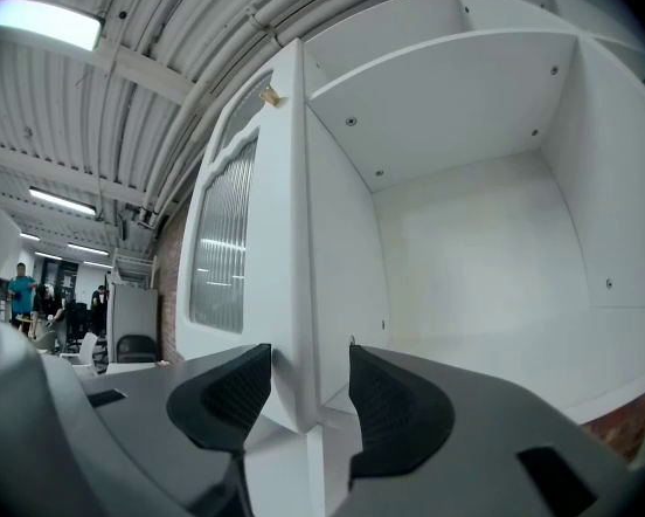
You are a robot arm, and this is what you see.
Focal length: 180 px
The camera is separated from the spot at (369, 122) by 20.2 centimetres.
The camera is separated from the spot at (386, 122) by 20.1 centimetres.
The camera is separated from the spot at (460, 339) by 23.2 centimetres.
The camera is separated from the spot at (154, 261) by 193.6 centimetres.
The camera is separated from the spot at (257, 194) by 15.5 centimetres.
